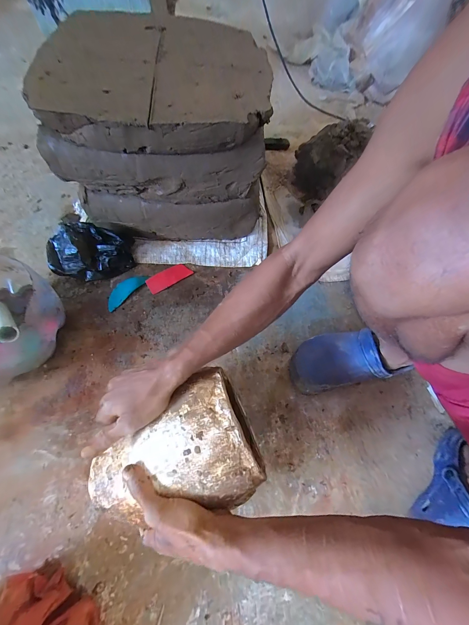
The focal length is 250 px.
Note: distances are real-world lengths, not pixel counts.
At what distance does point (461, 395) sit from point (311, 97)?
48.19 inches

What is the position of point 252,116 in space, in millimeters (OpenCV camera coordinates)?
(28, -314, 392)

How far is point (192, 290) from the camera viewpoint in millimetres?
586

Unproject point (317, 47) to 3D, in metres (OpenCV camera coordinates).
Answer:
(0.341, -1.097, 1.016)

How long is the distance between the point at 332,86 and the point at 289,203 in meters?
0.783

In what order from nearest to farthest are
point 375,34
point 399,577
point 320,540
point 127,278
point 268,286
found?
1. point 399,577
2. point 320,540
3. point 268,286
4. point 127,278
5. point 375,34

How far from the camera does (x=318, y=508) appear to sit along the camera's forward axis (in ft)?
1.361

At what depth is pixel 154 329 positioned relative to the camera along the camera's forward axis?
1.776 ft

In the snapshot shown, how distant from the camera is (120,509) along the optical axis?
1.032 feet

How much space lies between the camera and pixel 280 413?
481 millimetres

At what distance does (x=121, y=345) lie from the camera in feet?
1.711

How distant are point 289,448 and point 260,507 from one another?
0.105m

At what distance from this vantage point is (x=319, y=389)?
0.462 metres

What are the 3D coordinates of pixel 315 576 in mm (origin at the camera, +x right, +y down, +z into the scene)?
(72, 233, 218)

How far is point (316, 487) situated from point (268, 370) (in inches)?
8.42

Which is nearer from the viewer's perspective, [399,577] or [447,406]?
[399,577]

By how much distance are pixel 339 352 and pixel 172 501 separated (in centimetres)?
35.9

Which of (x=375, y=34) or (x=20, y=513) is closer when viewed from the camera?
(x=20, y=513)

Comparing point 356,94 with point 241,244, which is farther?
point 356,94

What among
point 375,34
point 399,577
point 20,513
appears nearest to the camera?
point 399,577

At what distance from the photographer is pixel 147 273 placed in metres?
0.600

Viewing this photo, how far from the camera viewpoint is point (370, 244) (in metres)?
0.169

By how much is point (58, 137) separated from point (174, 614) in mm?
774
